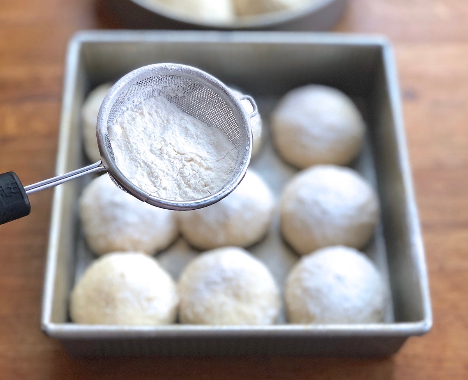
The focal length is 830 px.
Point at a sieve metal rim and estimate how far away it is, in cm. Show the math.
Position in the image: (191, 75)
Edges: (103, 101), (247, 166)
Apparent size = sqrt((247 - 103)^2 + (166 - 101)^2) = 158 px
Actual size: about 7.4 cm
Depth = focal length * actual size / apparent size = 830 * 7.4 / 158 = 38.9 cm
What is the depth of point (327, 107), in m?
0.59
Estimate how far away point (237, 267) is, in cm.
51.9
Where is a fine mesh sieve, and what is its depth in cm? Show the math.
Position in the image: (187, 100)
Edges: (102, 101), (251, 138)
Apparent size = sqrt((251 - 102)^2 + (138 - 101)^2) = 154 px
Actual size: about 7.4 cm
Depth = focal length * actual size / apparent size = 830 * 7.4 / 154 = 39.9 cm
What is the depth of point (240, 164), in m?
0.39
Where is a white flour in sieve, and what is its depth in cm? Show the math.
Position in the image: (171, 152)
Edges: (111, 126), (229, 176)
Apparent size = sqrt((229 - 111)^2 + (176 - 126)^2) = 128 px
Actual size: about 6.2 cm
Depth = focal length * actual size / apparent size = 830 * 6.2 / 128 = 40.2 cm
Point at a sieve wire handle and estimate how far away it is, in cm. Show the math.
Position in the image: (63, 177)
Edges: (25, 190), (103, 165)
Apparent size = sqrt((103 - 25)^2 + (190 - 165)^2) = 82 px
Actual size: about 3.5 cm
Depth = focal length * actual size / apparent size = 830 * 3.5 / 82 = 35.4 cm
